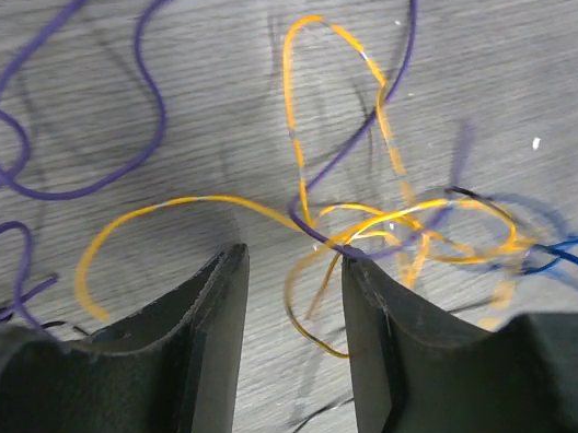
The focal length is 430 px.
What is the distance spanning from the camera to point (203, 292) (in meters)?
0.10

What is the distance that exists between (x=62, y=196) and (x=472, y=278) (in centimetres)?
18.1

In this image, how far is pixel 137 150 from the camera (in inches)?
4.96

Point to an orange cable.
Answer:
(288,92)

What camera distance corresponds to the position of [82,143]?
0.393ft

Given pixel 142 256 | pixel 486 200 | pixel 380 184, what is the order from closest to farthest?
1. pixel 142 256
2. pixel 380 184
3. pixel 486 200

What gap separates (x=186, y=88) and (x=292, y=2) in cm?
4.0

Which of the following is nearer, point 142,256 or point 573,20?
point 142,256

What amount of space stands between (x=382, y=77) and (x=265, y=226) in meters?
0.07

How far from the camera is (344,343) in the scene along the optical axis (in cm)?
19.3

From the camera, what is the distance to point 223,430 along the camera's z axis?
4.08 inches

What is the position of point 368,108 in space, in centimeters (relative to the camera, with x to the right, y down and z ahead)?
(2.8, -3.8, 14.9)

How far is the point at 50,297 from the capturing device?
135mm

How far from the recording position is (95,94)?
11.6 centimetres

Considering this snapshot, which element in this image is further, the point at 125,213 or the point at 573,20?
the point at 573,20

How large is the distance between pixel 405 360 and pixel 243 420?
14.8 cm

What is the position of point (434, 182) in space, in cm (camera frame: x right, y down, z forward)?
(6.0, -1.4, 17.5)

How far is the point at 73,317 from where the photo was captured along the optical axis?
140 millimetres
